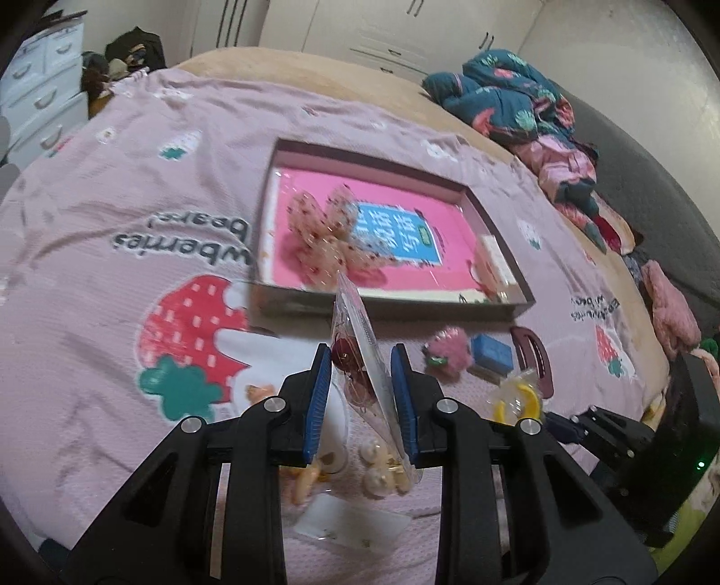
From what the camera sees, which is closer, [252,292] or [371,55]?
[252,292]

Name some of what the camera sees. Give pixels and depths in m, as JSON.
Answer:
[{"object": "pink fuzzy clip", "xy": [447, 351], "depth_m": 0.207}, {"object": "floral bow", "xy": [324, 234], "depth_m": 0.240}, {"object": "brown tray", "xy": [292, 304], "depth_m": 0.193}]

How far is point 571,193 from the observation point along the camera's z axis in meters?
0.708

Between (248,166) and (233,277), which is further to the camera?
(248,166)

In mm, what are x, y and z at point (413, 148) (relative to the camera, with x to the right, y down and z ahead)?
(102, -263, 475)

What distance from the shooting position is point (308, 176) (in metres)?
0.328

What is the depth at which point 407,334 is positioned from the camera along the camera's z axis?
23.7 cm

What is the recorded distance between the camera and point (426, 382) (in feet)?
0.301

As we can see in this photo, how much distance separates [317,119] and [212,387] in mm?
451

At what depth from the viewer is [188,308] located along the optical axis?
0.588ft

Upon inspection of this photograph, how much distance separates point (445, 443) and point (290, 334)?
0.510ft

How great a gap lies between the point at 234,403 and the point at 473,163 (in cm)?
65.6

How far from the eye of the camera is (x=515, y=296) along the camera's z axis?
292 mm

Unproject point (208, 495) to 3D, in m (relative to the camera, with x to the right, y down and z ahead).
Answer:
(-0.041, 0.056, 0.050)

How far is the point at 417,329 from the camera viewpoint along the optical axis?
244 mm

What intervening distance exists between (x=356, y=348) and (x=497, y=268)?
0.252 metres

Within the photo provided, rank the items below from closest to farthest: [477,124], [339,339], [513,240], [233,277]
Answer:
1. [339,339]
2. [233,277]
3. [513,240]
4. [477,124]

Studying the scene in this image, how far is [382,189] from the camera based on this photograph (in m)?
0.367
